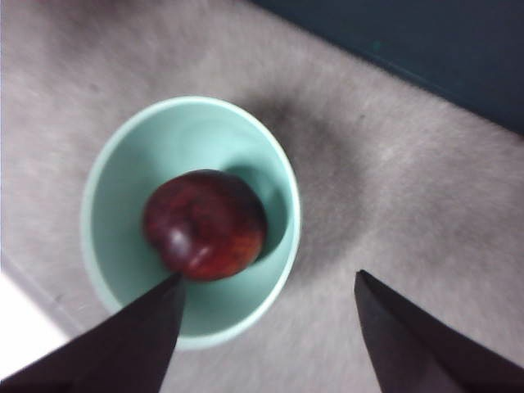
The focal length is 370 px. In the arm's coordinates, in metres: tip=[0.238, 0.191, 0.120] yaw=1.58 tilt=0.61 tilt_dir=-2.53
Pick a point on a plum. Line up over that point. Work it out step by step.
Plum: at (205, 223)
Where the gripper would land: (330, 266)
Offset right in the image ~ -0.048 m
Offset up in the image ~ 0.022 m
Image right, in the arm's axes = (cos(yaw), sin(yaw)) = (cos(1.58), sin(1.58)) = (-0.009, 1.000)
Image up, in the arm's axes = (-sin(yaw), cos(yaw)) = (-1.000, -0.009)
Move = offset right * image right + offset up * image up = -0.048 * (-0.009, 1.000) + 0.022 * (-1.000, -0.009) = (-0.022, -0.048) m
Goal = tip + move = (0.238, 0.191) + (-0.022, -0.048) = (0.216, 0.143) m
Length of the move = sqrt((-0.022)**2 + (-0.048)**2) = 0.053 m
Lined up before moving (within 0.02 m)? 0.053 >= 0.02, so no
